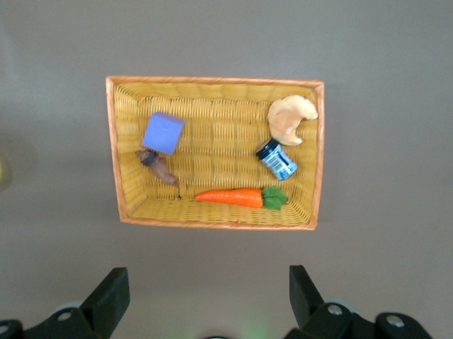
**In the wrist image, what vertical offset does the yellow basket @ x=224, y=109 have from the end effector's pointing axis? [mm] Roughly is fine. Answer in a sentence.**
On the wrist cam picture, the yellow basket is away from where the fingers aim, vertically, by 137mm up.

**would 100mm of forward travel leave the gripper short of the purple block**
yes

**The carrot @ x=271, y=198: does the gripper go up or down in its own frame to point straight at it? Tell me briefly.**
Go down.

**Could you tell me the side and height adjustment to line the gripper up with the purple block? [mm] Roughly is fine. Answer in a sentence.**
The alignment correction needed for the purple block in the gripper's frame is 106mm left and 86mm up.

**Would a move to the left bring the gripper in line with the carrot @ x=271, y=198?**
no

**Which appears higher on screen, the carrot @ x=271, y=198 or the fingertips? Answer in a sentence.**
In the image, the carrot @ x=271, y=198 appears higher than the fingertips.

